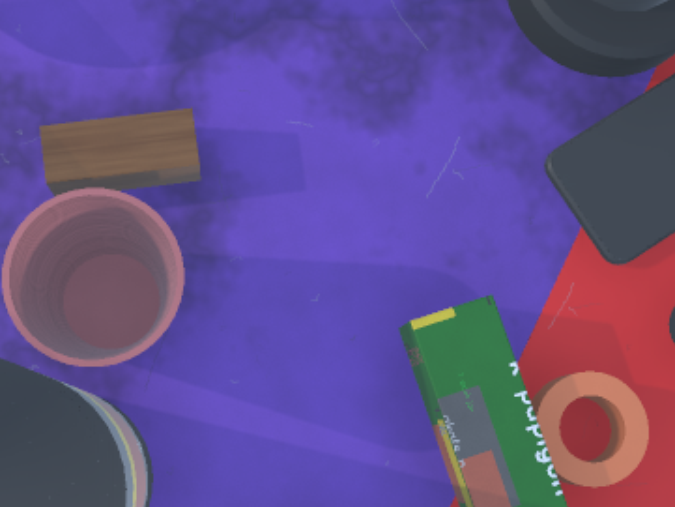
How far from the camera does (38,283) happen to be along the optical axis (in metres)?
0.483

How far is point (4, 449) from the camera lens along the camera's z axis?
260 mm

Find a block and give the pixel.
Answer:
(120,152)

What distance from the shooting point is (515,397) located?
0.506 m

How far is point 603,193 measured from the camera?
0.556m

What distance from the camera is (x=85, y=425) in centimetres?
30.1
